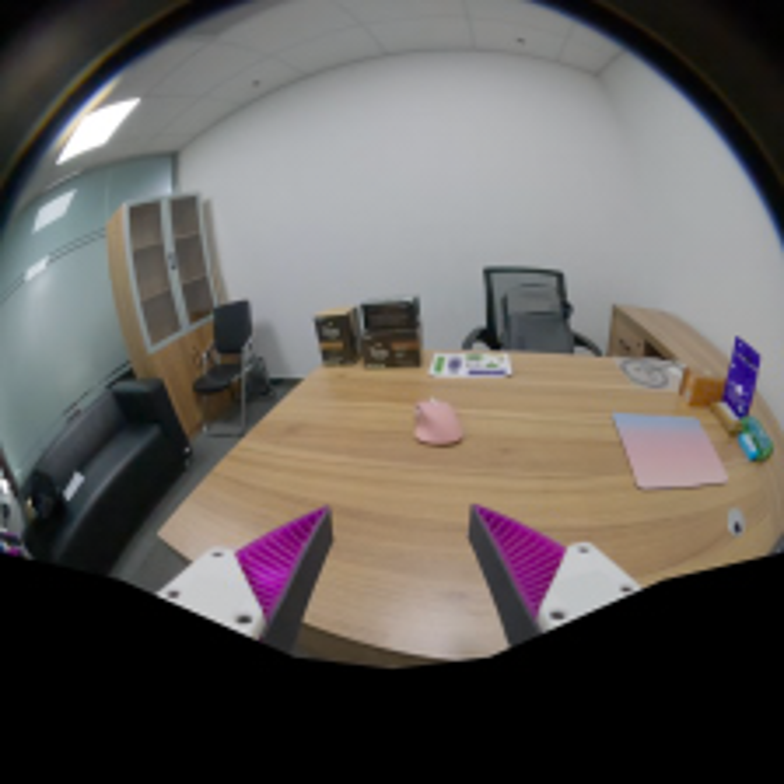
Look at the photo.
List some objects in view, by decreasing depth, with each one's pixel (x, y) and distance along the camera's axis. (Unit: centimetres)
black office chair: [232, 323]; 206.1 cm
wooden cabinet: [162, 271]; 159.7 cm
black office chair: [526, 309]; 125.1 cm
wooden cabinet: [628, 337]; 108.5 cm
brown cardboard box: [334, 330]; 78.9 cm
brown cardboard box: [400, 348]; 75.3 cm
brown cardboard box: [400, 313]; 71.8 cm
pink computer mouse: [435, 421]; 50.5 cm

